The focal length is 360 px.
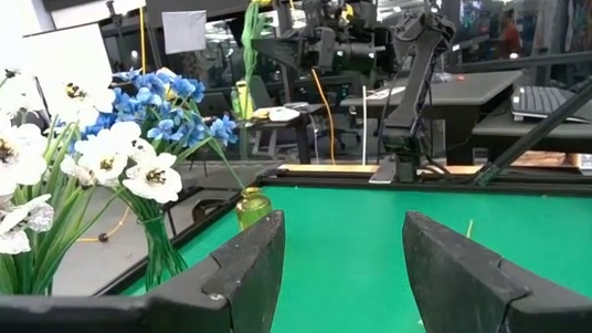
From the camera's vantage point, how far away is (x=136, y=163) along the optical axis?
0.230 metres

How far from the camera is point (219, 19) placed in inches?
138.19

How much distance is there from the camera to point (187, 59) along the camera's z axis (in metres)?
3.645

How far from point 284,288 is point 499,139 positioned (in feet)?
2.395

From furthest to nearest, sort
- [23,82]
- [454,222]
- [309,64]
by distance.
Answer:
[454,222] > [309,64] > [23,82]

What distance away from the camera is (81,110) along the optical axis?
22.9 centimetres

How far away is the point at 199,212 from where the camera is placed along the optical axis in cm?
80.3

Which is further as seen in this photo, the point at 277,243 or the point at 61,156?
the point at 61,156

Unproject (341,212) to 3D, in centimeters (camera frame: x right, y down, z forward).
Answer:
(9.5, 9.5, 73.1)

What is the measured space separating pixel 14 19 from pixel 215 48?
78.36 inches

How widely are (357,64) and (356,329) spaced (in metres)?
0.394

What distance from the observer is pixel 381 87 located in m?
1.237

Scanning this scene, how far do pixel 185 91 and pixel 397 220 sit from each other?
43.5 cm

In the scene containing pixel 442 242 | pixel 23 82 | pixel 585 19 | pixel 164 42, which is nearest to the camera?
pixel 442 242

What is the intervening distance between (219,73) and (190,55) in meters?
0.331

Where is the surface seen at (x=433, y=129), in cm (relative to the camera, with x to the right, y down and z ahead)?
(40.1, -10.6, 101.9)

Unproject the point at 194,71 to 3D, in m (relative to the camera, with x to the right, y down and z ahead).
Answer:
(-1.030, -0.974, 3.695)

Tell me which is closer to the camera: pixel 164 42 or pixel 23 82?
pixel 23 82

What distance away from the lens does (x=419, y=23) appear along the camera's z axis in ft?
2.269

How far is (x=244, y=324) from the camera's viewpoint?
2.53 inches

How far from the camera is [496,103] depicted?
1078 millimetres

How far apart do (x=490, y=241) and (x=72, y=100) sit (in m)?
0.578

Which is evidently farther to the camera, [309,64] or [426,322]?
[309,64]
